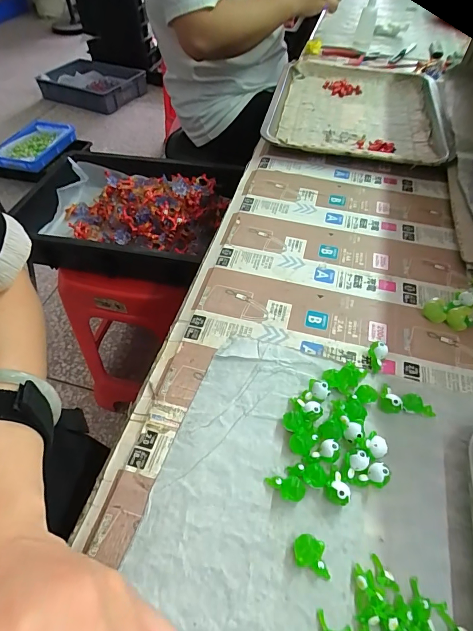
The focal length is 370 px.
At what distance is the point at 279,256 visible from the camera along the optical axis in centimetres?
39.3

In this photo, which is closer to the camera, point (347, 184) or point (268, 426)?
point (268, 426)

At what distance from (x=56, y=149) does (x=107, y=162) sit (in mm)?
1540

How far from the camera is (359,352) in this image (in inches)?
12.64

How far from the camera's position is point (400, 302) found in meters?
0.358

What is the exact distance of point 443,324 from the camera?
33.8 cm

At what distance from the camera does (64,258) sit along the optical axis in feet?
2.446

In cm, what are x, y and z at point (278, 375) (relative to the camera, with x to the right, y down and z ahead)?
(3.4, 5.0, 30.5)

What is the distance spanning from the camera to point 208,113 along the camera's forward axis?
3.188 feet

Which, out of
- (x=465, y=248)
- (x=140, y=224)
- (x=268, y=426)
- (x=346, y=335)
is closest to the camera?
(x=268, y=426)

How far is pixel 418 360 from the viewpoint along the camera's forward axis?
0.316m

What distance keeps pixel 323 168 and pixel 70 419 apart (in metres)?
0.440

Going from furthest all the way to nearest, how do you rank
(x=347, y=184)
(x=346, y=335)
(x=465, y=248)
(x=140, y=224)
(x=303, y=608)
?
(x=140, y=224) > (x=347, y=184) > (x=465, y=248) > (x=346, y=335) > (x=303, y=608)

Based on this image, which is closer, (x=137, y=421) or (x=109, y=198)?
(x=137, y=421)

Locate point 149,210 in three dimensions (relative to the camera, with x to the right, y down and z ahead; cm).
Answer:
(-17.3, -21.0, 73.7)

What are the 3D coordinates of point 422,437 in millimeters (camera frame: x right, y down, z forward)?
(138, 91, 274)

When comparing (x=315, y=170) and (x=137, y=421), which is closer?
(x=137, y=421)

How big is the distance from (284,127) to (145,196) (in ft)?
1.027

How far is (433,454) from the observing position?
266 mm

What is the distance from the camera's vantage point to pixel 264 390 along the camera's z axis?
0.297 meters

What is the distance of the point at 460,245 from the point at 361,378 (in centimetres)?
21.0

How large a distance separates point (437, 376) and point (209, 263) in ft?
0.785

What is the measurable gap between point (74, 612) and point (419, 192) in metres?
0.520
